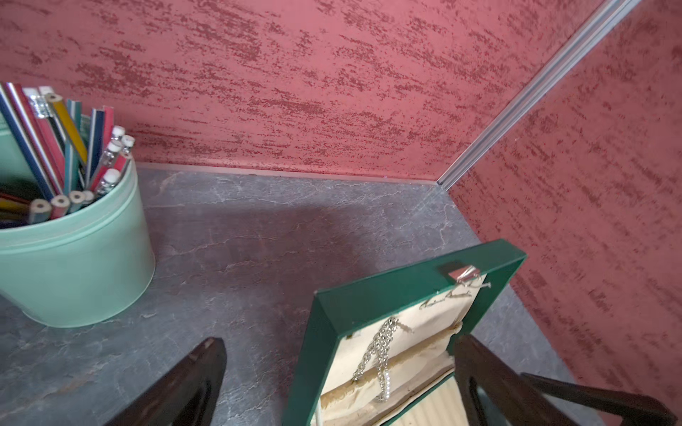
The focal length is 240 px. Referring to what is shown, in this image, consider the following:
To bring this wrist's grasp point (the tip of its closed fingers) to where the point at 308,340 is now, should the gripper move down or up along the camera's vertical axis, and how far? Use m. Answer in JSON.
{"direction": "down", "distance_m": 0.025}

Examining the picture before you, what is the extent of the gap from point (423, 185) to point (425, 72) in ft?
0.996

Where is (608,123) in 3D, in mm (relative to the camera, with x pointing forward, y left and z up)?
(483, -546, 168)

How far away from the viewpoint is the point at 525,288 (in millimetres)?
608

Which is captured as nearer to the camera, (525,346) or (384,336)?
(384,336)

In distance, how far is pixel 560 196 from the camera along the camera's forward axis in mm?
547

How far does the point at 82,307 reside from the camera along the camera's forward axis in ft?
0.690

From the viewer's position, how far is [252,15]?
0.285 m

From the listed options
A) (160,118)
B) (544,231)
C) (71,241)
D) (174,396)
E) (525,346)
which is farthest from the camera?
(544,231)

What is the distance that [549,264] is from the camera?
22.32 inches

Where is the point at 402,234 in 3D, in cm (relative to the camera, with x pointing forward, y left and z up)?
(51.5, -13.7, -4.7)

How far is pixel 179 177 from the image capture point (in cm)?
36.9

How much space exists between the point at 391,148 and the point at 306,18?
13.09 inches

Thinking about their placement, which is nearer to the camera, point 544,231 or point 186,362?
point 186,362

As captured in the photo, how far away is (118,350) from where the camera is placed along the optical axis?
0.232 m

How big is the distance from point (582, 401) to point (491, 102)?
1.928ft

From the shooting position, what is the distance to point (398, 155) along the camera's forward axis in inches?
23.93

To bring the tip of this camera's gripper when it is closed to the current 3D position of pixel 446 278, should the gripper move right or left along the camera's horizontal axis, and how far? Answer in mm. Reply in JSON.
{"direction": "right", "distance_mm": 80}

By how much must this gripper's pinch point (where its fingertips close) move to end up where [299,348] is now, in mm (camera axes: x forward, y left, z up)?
(207, 50, -111)

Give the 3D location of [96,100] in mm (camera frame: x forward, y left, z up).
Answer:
(298, 302, 130)

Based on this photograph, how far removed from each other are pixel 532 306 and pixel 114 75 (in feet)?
2.942

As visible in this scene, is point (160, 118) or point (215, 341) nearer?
point (215, 341)

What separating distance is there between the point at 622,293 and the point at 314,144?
2.194 feet

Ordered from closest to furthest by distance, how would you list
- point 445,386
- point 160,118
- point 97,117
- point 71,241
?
1. point 71,241
2. point 97,117
3. point 445,386
4. point 160,118

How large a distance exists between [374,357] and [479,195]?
63.6 cm

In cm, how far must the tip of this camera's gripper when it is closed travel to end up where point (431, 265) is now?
11.6

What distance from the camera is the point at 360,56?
1.218 ft
